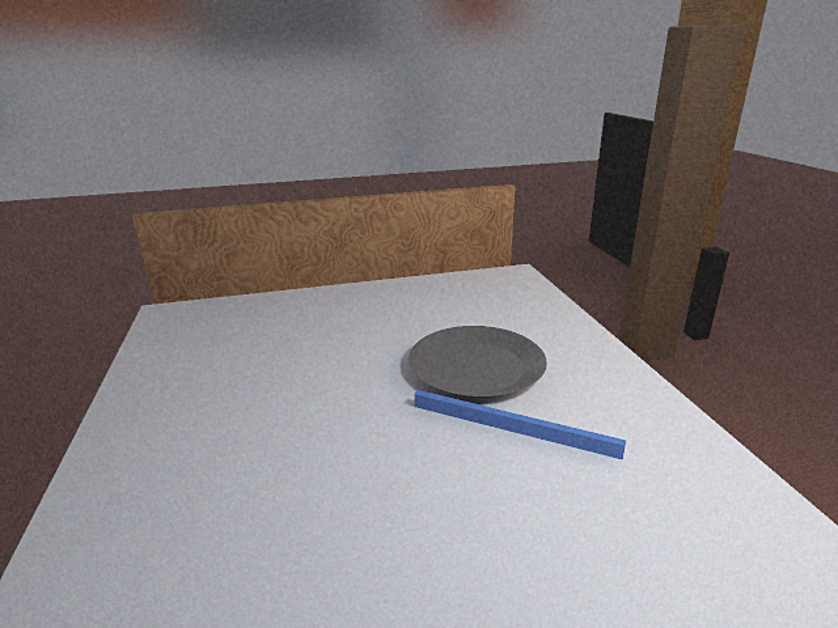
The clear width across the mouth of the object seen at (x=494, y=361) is 19.7 centimeters.
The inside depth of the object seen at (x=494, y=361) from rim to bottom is 1.5 centimeters.
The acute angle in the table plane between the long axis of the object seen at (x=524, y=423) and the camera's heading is 65 deg.
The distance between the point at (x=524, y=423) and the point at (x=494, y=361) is 16.7 centimeters.
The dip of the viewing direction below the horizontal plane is 26 deg.
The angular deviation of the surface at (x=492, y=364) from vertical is 90 deg.
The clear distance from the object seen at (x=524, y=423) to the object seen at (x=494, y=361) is 1.2 centimeters.
